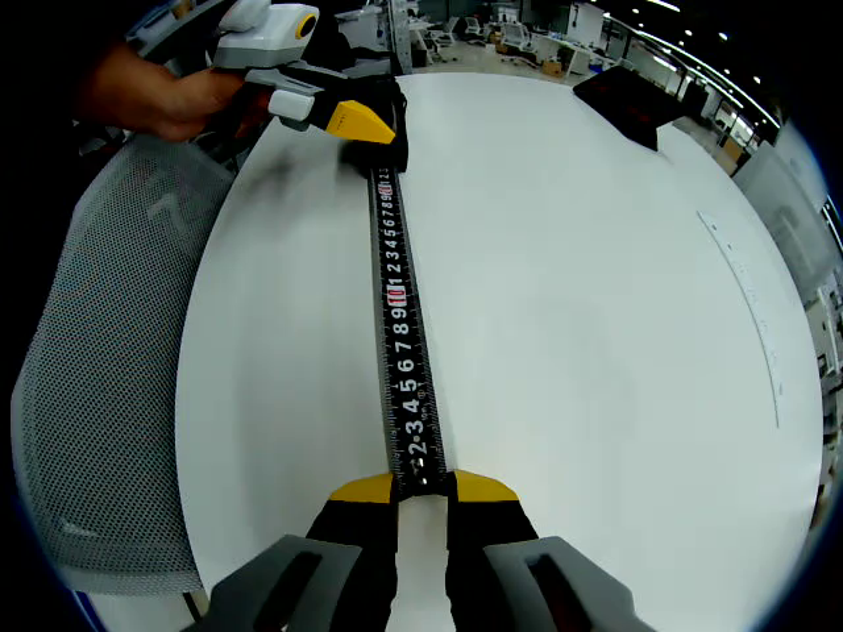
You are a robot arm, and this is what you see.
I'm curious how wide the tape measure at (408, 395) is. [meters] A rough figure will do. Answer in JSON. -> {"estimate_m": 0.02}
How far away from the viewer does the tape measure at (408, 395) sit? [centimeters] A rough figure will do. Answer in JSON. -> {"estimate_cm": 12}
